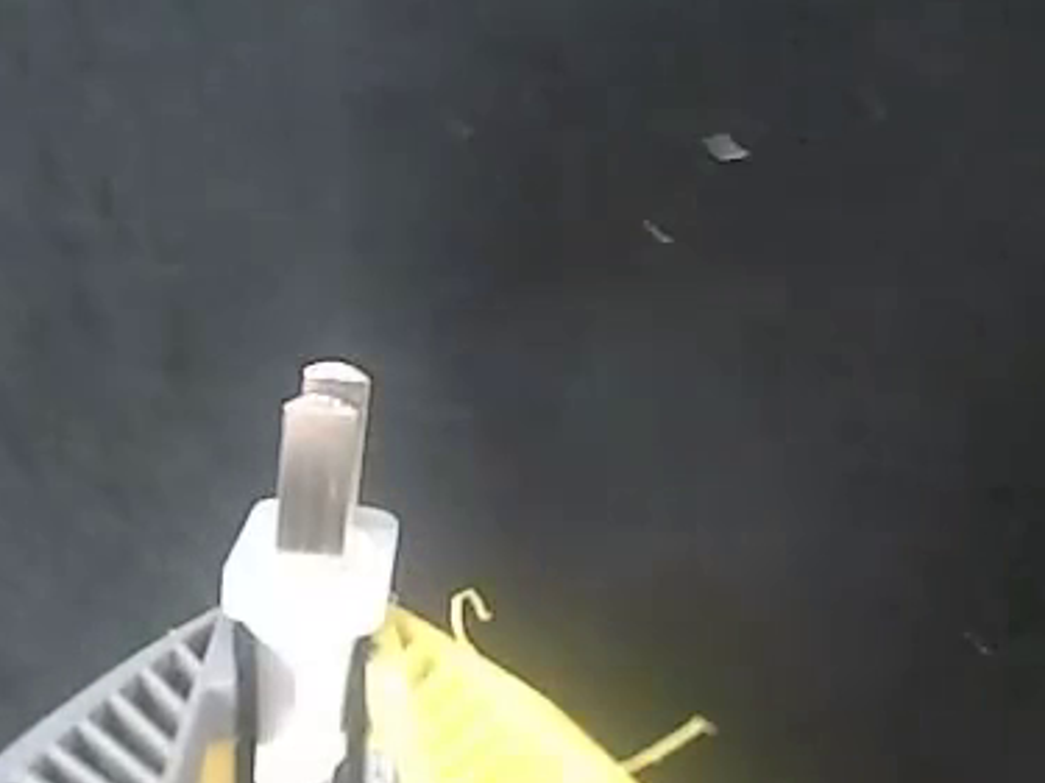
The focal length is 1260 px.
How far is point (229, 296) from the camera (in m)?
0.158
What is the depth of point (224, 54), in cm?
15.0
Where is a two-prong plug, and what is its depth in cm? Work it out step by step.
Location: (313, 575)
Opposite edges: (223, 613), (354, 649)
Span in pixels = √((354 - 223)² + (649 - 613)²) = 136 px
True span ≈ 1.3 cm
Depth = focal length × true span / span in pixels = 1260 × 1.3 / 136 = 12.0 cm
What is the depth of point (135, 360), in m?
0.160
